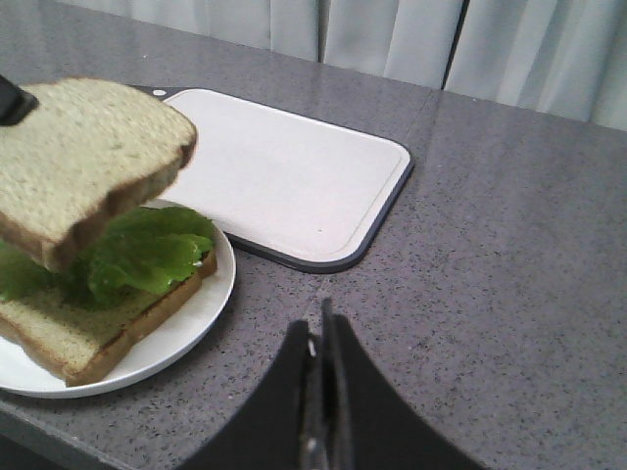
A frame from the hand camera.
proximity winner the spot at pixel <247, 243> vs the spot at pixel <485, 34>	The spot at pixel <247, 243>
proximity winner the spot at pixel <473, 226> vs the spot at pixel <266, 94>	The spot at pixel <473, 226>
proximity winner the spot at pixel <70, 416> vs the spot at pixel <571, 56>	The spot at pixel <70, 416>
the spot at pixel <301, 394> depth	8.1 centimetres
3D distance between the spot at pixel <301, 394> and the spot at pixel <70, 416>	23.9 centimetres
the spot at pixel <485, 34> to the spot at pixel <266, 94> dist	30.7 centimetres
